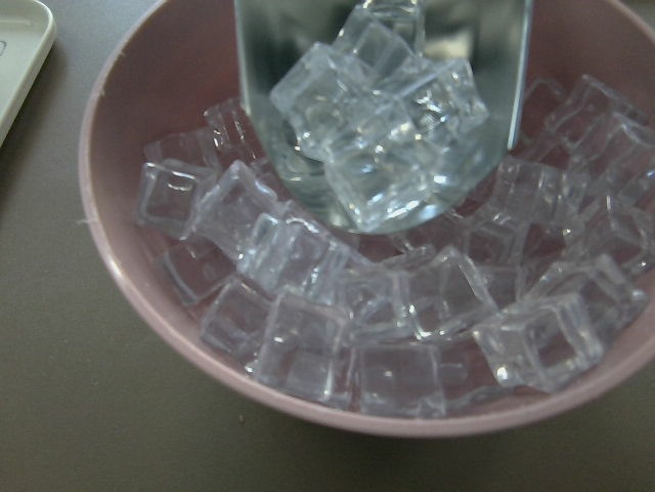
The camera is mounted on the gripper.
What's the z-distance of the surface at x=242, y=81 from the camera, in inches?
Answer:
roughly 7.6 in
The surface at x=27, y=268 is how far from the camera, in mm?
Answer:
roughly 238 mm
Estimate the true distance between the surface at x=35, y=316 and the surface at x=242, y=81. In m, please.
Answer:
roughly 0.148 m
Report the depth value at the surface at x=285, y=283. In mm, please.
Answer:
roughly 173 mm
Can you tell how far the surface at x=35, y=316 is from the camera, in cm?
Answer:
roughly 22.6 cm
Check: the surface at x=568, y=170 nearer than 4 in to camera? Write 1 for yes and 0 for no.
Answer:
0
